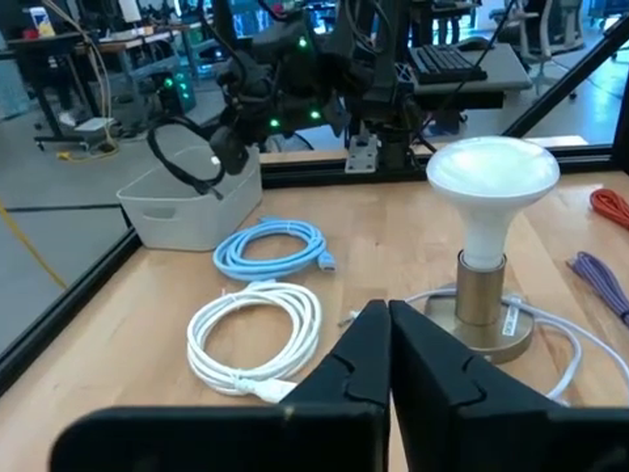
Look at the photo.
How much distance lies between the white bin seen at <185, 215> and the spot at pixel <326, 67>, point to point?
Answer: 25.5 centimetres
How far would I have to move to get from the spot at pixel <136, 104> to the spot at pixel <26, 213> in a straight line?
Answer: 169.7 centimetres
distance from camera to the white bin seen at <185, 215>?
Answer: 55.4 centimetres
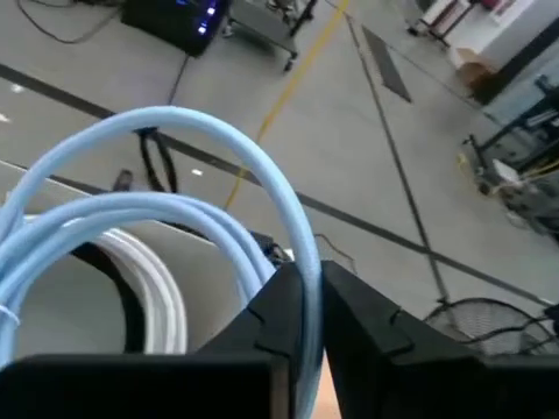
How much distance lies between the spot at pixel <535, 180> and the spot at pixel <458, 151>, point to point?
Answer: 76.0 centimetres
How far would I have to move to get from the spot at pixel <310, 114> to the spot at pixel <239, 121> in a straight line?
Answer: 65.9 centimetres
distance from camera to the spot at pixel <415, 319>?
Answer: 6.9 centimetres
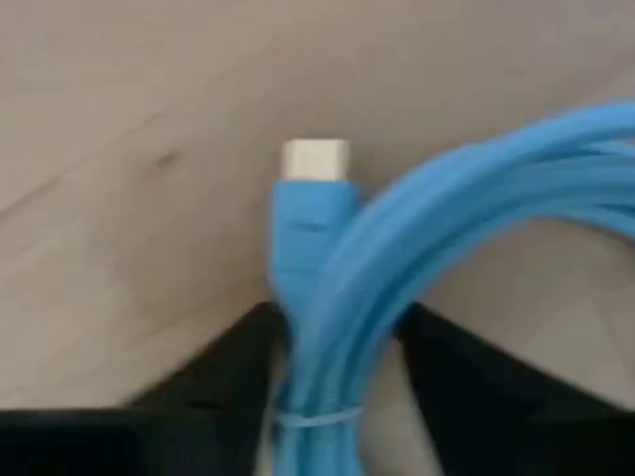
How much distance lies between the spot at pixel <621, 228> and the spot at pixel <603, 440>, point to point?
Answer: 6.6 centimetres
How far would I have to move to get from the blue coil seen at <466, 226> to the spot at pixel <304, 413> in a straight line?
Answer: 5.3 centimetres
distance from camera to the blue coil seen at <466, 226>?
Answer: 9.3 centimetres
